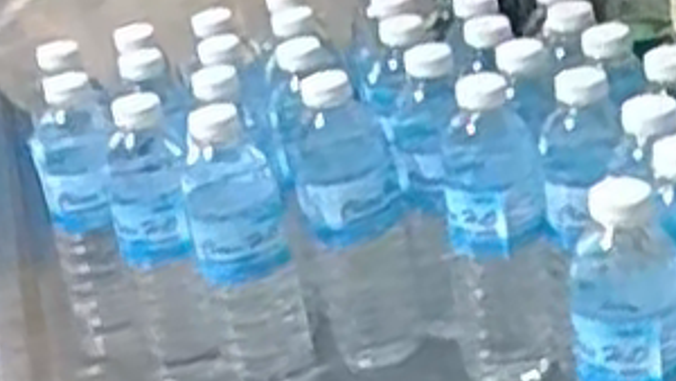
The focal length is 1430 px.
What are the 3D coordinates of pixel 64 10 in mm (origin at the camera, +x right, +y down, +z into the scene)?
(-240, -158, 1264)

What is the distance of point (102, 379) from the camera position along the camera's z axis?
1.066 meters

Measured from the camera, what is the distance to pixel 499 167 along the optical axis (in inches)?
36.28

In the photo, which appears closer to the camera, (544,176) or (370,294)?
(544,176)

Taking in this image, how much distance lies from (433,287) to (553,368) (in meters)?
0.103

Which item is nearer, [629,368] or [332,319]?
[629,368]

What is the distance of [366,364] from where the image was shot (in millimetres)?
1005

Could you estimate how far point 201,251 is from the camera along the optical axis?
934mm

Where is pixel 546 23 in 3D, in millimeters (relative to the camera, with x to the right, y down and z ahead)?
(143, -115, 980)

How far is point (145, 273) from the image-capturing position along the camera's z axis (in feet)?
3.339

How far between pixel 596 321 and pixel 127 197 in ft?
1.261

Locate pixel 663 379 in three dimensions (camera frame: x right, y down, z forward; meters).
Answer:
(0.167, 0.097, 0.726)

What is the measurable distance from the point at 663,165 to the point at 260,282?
11.47 inches

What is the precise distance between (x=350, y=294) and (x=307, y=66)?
0.159m

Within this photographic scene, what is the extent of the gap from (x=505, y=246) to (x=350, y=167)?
11.7cm

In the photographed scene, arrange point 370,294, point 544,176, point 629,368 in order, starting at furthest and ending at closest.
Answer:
point 370,294 > point 544,176 > point 629,368

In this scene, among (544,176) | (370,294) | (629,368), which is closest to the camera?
(629,368)

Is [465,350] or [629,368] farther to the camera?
[465,350]

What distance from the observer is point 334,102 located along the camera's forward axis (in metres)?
0.937

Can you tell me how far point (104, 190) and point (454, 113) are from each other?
26.2 centimetres

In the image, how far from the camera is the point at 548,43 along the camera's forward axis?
36.82 inches

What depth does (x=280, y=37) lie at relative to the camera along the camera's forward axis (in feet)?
3.312

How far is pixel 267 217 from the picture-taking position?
36.93 inches
